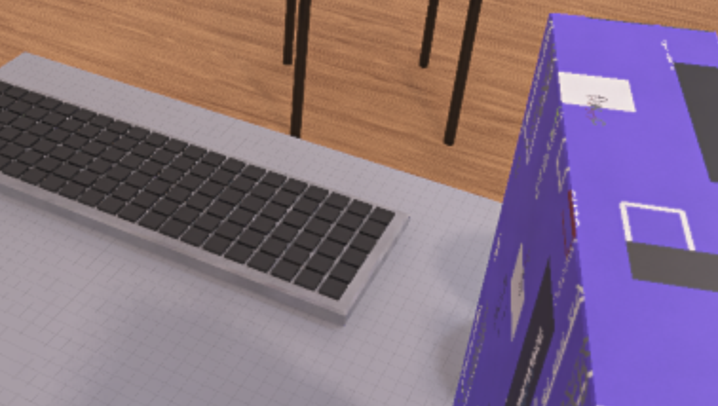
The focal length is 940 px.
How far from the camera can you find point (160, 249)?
698 millimetres

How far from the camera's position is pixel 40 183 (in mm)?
731

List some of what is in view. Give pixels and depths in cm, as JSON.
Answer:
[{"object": "keyboard", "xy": [160, 192], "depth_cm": 73.8}, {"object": "box", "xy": [650, 376], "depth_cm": 22.1}]

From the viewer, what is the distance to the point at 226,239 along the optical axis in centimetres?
70.1

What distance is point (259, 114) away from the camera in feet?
7.813

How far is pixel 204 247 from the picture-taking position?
692 millimetres

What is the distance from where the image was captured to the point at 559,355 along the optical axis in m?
0.255

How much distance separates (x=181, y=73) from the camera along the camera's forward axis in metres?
2.509
